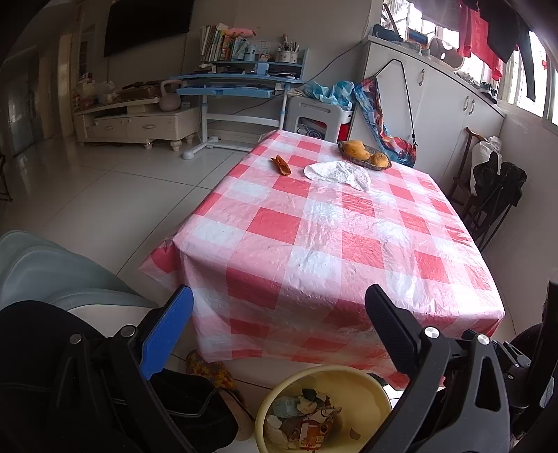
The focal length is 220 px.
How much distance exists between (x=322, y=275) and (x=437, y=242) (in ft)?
0.742

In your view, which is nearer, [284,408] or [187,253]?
[187,253]

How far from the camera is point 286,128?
1278 millimetres

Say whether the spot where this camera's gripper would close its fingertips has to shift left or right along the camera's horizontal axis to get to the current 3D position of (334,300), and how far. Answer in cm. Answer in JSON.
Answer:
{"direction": "right", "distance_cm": 5.4}

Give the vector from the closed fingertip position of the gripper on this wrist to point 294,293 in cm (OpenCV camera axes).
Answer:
(1.6, 2.8, 6.4)

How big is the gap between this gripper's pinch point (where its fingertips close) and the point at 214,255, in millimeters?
97

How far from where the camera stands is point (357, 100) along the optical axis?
3.346 ft

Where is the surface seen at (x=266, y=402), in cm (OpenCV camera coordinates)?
(-1.5, 24.3, 22.3)

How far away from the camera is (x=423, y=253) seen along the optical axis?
0.251 meters

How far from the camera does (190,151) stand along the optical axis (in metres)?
1.291

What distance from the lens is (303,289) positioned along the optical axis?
19.3 centimetres

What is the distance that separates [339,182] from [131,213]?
92.0cm

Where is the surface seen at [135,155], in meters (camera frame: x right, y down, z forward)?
(-1.076, -0.542, 1.309)

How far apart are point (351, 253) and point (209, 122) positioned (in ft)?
5.435

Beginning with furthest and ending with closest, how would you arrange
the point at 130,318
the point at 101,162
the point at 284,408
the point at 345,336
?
the point at 101,162, the point at 284,408, the point at 130,318, the point at 345,336

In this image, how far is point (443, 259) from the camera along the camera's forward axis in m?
0.246

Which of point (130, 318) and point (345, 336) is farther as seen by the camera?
point (130, 318)

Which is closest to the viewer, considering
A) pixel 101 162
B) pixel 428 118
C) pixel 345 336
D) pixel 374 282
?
pixel 374 282

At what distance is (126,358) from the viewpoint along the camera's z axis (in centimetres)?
4.9

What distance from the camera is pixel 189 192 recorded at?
1.016 meters

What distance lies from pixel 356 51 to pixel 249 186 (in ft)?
4.677

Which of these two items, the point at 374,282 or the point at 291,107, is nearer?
the point at 374,282

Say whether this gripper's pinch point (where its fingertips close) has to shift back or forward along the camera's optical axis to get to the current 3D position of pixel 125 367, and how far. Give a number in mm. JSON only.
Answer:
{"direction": "back", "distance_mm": 86}

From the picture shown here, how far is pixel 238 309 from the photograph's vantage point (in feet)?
0.786

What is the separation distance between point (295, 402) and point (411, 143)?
1.423 meters

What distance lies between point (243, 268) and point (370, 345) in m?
0.205

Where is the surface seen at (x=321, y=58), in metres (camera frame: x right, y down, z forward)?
(0.294, -1.130, 1.099)
